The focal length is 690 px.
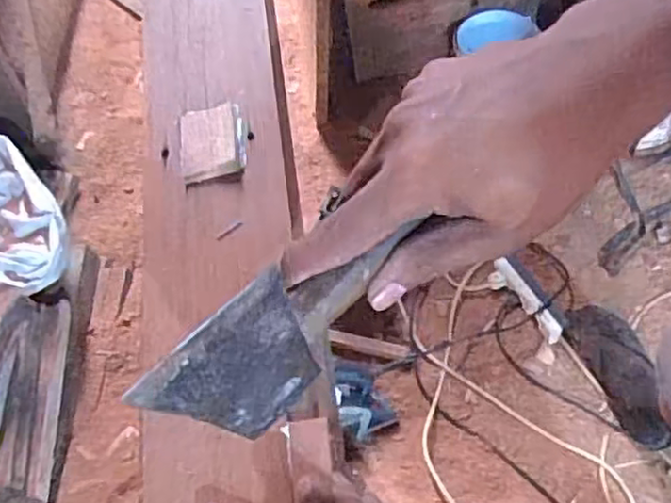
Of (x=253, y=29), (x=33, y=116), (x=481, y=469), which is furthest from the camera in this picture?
(x=33, y=116)

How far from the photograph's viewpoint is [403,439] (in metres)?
1.212

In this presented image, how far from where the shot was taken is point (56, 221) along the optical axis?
3.971 ft

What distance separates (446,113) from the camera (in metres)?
0.294

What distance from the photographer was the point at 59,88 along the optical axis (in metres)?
1.653

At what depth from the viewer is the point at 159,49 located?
1.710 ft

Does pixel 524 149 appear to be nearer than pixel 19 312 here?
Yes

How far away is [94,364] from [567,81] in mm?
1175

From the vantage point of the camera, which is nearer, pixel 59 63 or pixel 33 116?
pixel 33 116

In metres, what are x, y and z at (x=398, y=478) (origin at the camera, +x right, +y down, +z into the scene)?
(0.106, 0.382, 1.160)

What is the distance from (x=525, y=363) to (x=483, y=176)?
3.478 feet

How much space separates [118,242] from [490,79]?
1307 millimetres

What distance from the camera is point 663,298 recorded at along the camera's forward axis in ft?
4.355

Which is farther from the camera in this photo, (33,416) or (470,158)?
(33,416)

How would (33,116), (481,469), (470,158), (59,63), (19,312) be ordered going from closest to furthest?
(470,158) < (19,312) < (481,469) < (33,116) < (59,63)

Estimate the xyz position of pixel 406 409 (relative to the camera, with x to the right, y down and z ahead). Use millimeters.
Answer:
(129, 287, 1251)

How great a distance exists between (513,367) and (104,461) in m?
0.739

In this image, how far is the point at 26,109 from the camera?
1.463 meters

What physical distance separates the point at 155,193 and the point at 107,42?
4.864 ft

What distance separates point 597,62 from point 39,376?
1.128 metres

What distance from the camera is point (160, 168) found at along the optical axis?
1.577 ft

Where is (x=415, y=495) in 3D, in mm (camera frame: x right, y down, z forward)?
(131, 403, 1135)

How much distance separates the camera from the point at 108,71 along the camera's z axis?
175.1 cm
